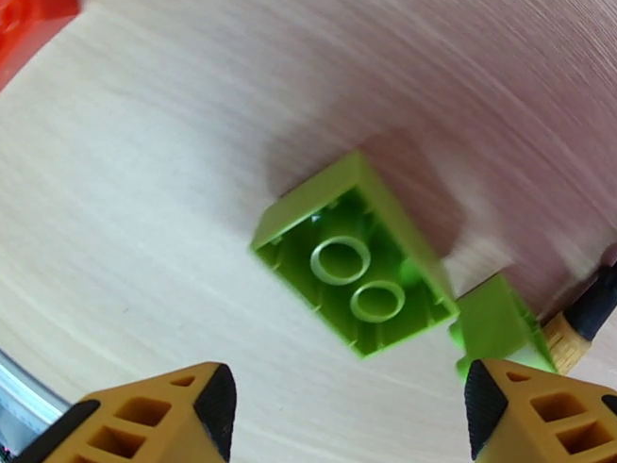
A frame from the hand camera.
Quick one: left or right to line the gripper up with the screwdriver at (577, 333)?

right

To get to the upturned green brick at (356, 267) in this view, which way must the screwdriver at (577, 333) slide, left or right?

left

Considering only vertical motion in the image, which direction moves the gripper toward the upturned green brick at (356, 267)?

up

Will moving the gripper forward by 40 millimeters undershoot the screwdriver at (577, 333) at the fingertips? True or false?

False

